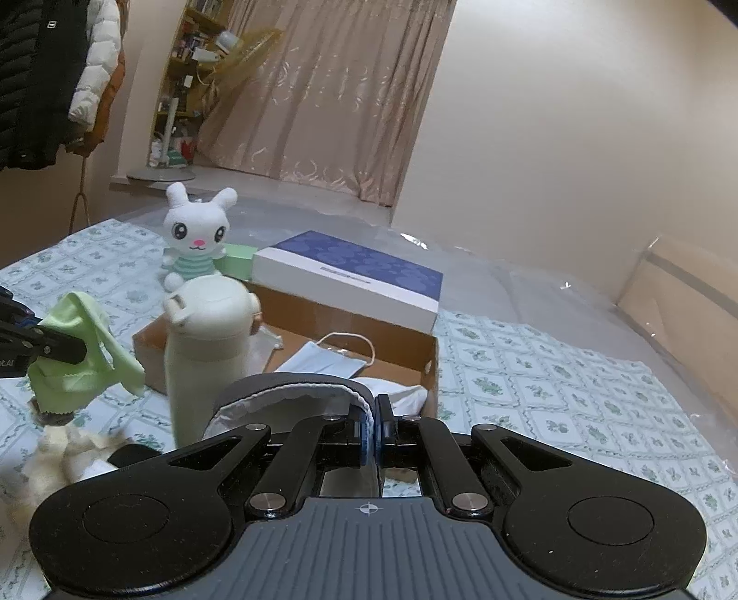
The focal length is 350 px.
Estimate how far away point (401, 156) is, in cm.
185.2
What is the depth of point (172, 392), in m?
0.227
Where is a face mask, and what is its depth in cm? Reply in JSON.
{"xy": [311, 359], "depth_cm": 46.8}
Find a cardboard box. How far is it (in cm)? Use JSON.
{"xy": [326, 269], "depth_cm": 63.1}
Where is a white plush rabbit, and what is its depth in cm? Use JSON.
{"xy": [196, 225], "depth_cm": 50.1}
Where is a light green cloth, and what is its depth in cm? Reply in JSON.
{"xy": [88, 319], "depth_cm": 17.3}
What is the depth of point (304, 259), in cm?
65.0
